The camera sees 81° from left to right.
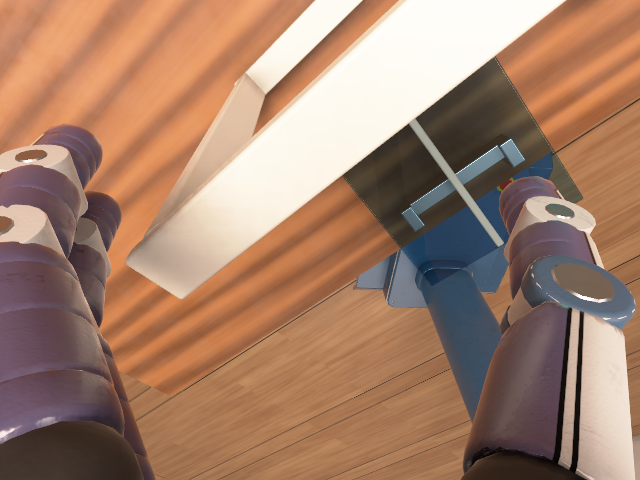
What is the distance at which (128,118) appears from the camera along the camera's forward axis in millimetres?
395

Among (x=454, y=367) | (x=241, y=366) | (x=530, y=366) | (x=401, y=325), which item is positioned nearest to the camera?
(x=530, y=366)

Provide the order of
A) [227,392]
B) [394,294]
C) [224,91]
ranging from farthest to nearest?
1. [227,392]
2. [394,294]
3. [224,91]

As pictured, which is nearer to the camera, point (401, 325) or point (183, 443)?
point (401, 325)

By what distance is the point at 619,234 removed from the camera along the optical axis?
1495 millimetres

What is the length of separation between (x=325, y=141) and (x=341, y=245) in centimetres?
38.9

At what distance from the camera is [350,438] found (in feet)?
7.794

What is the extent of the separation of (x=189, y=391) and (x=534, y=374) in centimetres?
223.7

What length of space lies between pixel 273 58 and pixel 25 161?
0.310m

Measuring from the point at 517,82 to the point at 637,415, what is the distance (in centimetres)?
293.2

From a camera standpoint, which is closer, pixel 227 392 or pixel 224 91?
pixel 224 91

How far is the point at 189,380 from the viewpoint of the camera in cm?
66.7

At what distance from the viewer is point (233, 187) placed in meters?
0.125

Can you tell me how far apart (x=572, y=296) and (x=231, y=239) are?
105mm

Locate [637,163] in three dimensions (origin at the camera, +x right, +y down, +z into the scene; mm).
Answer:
(1120, -270, 1313)

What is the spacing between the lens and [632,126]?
4.046ft

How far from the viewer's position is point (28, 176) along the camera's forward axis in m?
0.083

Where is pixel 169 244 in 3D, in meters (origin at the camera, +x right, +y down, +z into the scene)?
(-0.056, 0.002, 0.138)

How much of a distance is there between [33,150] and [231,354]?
0.582 metres

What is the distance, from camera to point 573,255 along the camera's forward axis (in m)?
0.088

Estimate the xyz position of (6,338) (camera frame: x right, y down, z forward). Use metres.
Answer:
(-0.040, 0.013, 0.047)

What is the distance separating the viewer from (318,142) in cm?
11.7

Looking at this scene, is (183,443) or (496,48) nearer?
(496,48)
